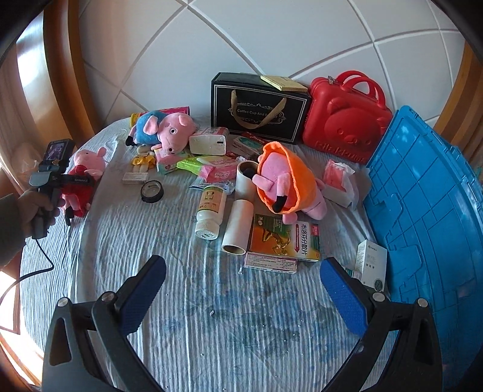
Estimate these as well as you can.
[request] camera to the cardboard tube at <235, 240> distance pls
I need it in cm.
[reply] about 32.2 centimetres
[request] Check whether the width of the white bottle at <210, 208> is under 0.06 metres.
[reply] yes
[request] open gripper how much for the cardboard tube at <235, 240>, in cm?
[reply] about 4.5 centimetres
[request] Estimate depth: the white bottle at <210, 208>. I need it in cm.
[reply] about 34.6 centimetres
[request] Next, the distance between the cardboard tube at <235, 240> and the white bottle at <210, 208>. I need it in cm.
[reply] about 7.6 centimetres
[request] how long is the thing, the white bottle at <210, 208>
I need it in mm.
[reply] about 109 millimetres
